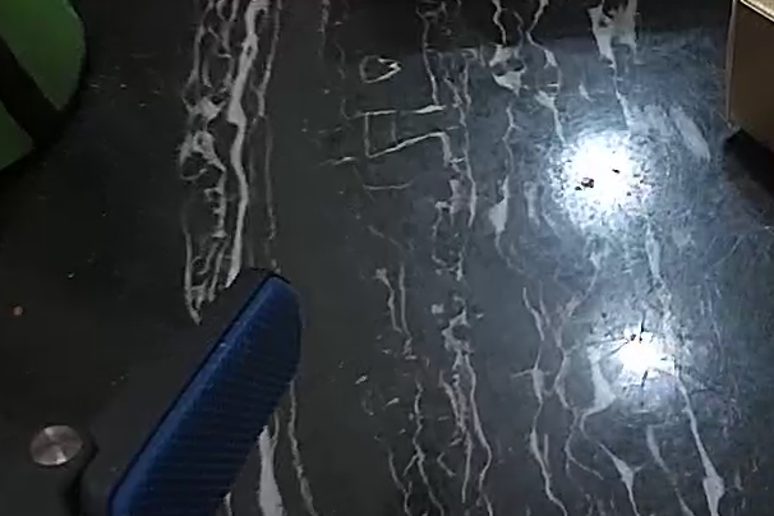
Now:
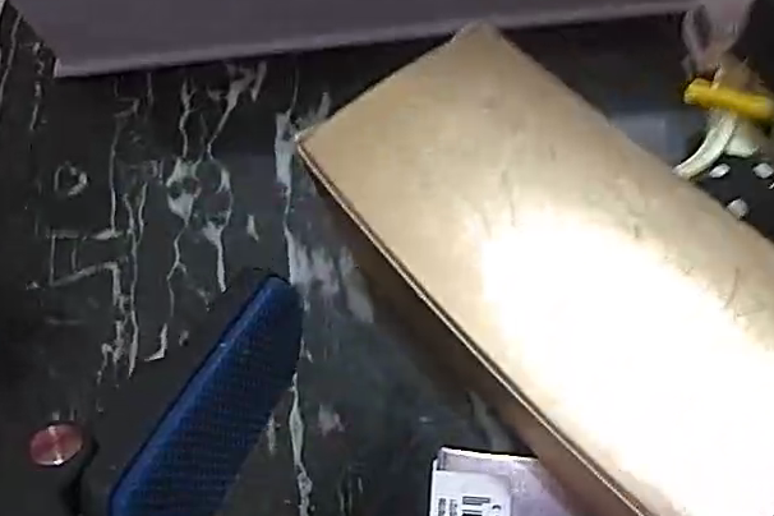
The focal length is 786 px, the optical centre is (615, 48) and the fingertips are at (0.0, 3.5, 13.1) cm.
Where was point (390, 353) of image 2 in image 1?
[732, 177]
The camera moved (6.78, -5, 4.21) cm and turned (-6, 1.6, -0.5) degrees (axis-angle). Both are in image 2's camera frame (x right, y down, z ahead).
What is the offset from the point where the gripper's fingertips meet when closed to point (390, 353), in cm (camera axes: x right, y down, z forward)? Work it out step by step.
Match in image 1: (732, 177)
Lens distortion: large, but it has little effect on this depth
With the camera's turn undone = (732, 177) rotated by (6, -1.6, 0.5) degrees = (708, 94)
Shift in x = 708 - 390 = 318 px
Pixels from centre = 708 - 615 = 93 px
Depth = (focal length * move right - pixels from centre * move ahead) / shift = (786 * 6.78 - 93 * 4.21) / 318 = (5329.08 - 391.53) / 318 = 4937.55 / 318 = 15.5 cm
Right of the camera: about -4.8 cm
Down from the camera: about 6.6 cm
From the fingertips = (right, down, depth) - fingertips = (-4.8, 6.6, 15.5) - (0.0, 3.5, 13.1) = (-4.8, 3.1, 2.4) cm
Between the fingers? no
